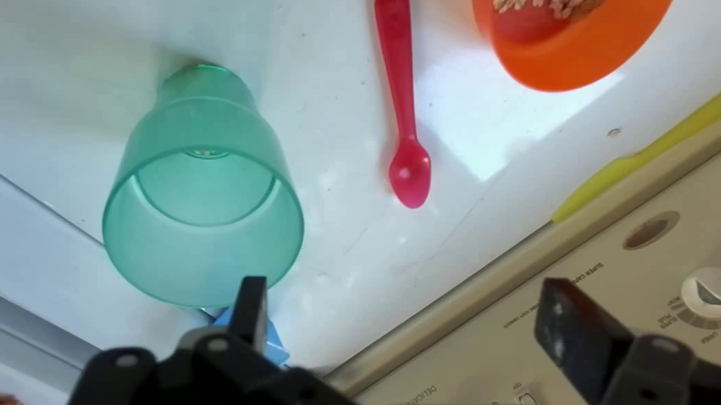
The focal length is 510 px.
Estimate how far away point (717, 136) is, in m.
0.424
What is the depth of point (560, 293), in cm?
14.6
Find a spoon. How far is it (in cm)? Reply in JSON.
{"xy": [400, 80], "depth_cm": 33.3}
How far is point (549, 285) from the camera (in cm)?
15.4
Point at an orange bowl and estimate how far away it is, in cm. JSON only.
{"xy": [585, 62], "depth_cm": 32.5}
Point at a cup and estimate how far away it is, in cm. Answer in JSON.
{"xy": [205, 189], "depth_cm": 29.6}
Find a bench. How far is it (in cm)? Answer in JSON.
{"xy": [330, 32], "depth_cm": 31.7}
